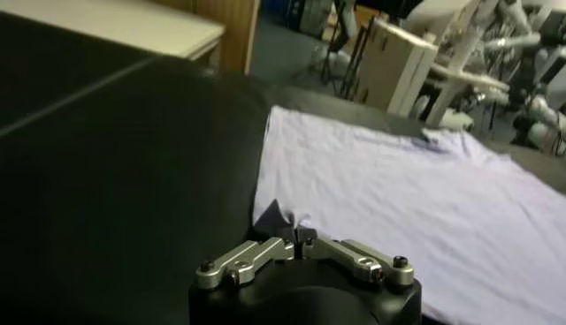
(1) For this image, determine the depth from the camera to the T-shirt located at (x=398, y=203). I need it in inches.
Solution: ~15.1 inches
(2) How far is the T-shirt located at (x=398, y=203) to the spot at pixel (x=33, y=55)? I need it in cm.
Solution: ~65.2 centimeters
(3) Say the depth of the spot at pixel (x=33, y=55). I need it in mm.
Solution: ~505 millimeters
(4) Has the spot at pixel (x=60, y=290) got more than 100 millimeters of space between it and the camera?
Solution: Yes
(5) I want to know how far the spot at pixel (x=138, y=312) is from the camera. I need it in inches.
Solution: ~8.2 inches
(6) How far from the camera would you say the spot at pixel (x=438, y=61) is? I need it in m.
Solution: ~1.474 meters
